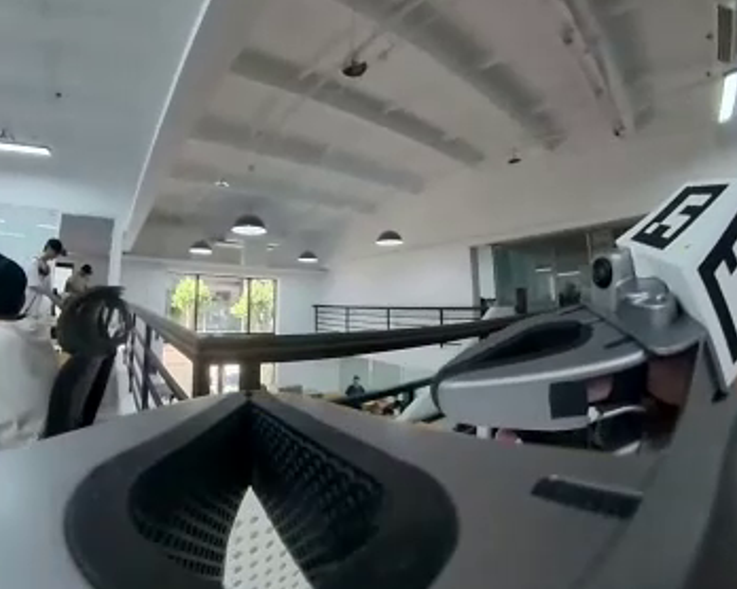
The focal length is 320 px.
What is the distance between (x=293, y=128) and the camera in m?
4.413

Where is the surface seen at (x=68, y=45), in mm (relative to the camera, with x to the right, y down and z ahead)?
(-2819, -2506, 1634)

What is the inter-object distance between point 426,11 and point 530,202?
4.608m

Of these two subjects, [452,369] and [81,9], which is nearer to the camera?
[452,369]

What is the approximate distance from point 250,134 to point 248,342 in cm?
450.7

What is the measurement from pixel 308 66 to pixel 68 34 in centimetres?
267.4

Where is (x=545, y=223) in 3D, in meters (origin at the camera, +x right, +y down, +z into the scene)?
(3.440, -1.222, 6.185)

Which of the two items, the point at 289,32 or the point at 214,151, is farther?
the point at 214,151

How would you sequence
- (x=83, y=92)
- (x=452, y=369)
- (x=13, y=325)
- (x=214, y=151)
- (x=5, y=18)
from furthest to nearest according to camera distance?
(x=214, y=151) > (x=83, y=92) > (x=5, y=18) > (x=13, y=325) > (x=452, y=369)

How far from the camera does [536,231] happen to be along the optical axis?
6.230 meters

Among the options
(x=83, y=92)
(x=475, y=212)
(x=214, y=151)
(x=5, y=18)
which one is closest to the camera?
(x=5, y=18)

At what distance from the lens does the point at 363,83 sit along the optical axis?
11.886ft

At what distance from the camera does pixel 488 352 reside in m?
0.184

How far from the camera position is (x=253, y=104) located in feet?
11.912

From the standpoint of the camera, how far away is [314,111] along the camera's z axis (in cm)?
402.9

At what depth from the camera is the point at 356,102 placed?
396.4 centimetres

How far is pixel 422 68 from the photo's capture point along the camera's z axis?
3413 millimetres

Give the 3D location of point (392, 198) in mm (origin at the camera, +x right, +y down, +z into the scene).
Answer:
(639, -2231, 7569)

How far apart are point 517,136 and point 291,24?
441.9 cm

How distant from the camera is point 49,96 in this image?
85.55 inches

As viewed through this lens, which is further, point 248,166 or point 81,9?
point 248,166

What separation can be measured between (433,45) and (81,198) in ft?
17.176

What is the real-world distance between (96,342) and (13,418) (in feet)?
0.914
